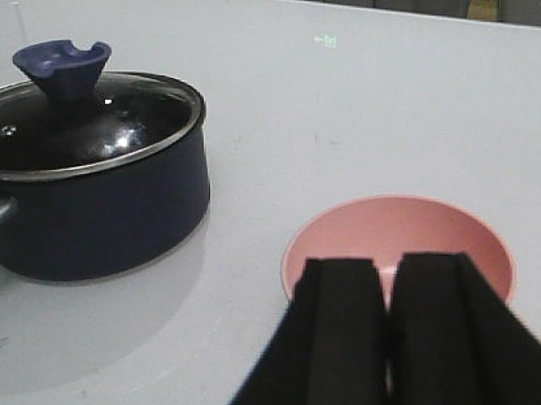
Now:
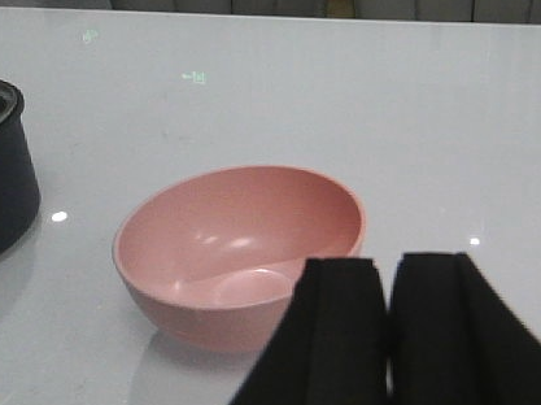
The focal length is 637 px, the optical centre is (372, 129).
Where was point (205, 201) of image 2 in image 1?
[357, 225]
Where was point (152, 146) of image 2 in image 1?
[304, 148]
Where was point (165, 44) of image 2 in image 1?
[317, 38]
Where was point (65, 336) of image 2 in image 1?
[229, 336]
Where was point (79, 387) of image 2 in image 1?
hidden
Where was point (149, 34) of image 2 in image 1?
[303, 26]
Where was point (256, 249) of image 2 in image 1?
hidden
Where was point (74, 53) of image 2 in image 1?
[236, 41]
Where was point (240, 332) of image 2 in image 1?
hidden
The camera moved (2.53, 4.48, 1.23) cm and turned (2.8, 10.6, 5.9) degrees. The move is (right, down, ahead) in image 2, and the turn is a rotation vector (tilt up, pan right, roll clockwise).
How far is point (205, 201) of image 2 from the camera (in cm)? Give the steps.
In image 1: (357, 225)
Lens distortion: small
Without the rotation = (357, 225) rotated by (-2.8, -10.6, -5.9) degrees = (249, 267)
Disparity in y = 267 - 201 = 66 px
Pixels from centre = 267 - 129 = 138 px
Depth = (focal length · move down - pixels from centre · move ahead) / disparity = (637 · 4.48 - 138 · 1.23) / 66 = (2853.76 - 169.74) / 66 = 2684.02 / 66 = 40.7 cm
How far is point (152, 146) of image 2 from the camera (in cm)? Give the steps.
In image 1: (304, 148)
Lens distortion: small
Without the rotation = (304, 148) rotated by (-2.8, -10.6, -5.9) degrees = (185, 194)
Disparity in y = 194 - 146 = 48 px
Pixels from centre = 194 - 129 = 65 px
Depth = (focal length · move down - pixels from centre · move ahead) / disparity = (637 · 4.48 - 65 · 1.23) / 48 = (2853.76 - 79.95) / 48 = 2773.81 / 48 = 57.8 cm
